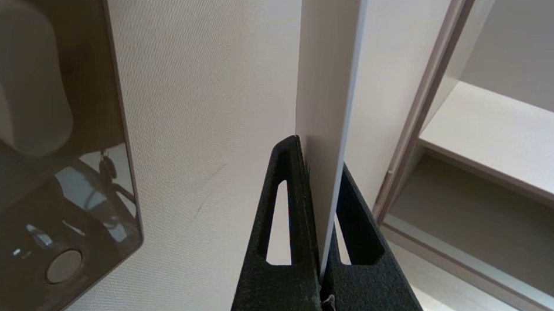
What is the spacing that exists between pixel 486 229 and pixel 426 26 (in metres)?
0.818

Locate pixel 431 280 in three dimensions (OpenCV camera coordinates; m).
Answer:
(0.453, 0.371, 1.131)

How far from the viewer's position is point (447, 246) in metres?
1.166

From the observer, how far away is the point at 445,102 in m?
1.164

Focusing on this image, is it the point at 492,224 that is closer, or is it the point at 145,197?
the point at 145,197

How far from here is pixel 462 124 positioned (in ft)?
3.598

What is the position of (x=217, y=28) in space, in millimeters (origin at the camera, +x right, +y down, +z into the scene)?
(-31, -63, 193)

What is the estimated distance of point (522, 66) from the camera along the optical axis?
1.171 meters

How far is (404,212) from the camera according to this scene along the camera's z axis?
4.124 feet

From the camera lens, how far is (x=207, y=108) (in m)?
0.214

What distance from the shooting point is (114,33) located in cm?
14.2

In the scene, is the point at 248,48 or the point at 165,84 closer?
the point at 165,84

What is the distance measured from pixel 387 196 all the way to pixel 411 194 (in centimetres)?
20.1

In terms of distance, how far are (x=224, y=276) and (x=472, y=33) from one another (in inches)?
38.90

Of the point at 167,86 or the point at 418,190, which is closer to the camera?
the point at 167,86

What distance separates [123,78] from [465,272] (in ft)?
3.968

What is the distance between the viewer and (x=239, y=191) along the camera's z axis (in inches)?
11.49
